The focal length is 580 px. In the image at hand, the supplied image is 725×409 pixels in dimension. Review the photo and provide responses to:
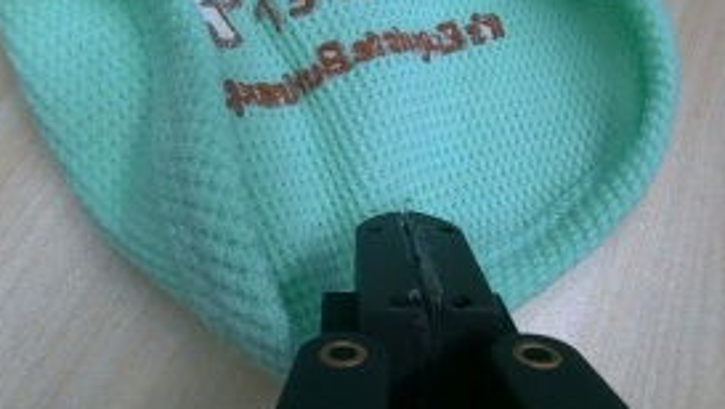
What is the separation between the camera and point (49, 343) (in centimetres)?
10.0

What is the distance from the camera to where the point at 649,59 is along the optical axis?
0.136m

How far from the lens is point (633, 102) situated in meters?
0.136

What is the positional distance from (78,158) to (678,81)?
0.439 feet

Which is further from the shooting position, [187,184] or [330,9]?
[330,9]

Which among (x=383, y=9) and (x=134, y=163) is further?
(x=383, y=9)

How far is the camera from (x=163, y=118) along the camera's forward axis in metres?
0.093

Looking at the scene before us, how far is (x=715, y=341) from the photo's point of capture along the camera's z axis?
4.97 inches

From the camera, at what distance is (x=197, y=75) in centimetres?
9.4

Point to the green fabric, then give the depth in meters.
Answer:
(428,94), 0.112 meters

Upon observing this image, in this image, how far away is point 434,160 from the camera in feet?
0.352

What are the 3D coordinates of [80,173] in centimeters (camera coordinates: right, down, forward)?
(-5.4, -0.6, 10.9)

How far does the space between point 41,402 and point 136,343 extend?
0.059 feet

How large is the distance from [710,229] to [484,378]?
0.094 meters

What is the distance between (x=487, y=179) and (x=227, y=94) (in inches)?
1.99

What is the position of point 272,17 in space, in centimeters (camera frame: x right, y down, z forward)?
(-1.7, -3.6, 11.2)

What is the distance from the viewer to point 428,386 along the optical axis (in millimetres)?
75
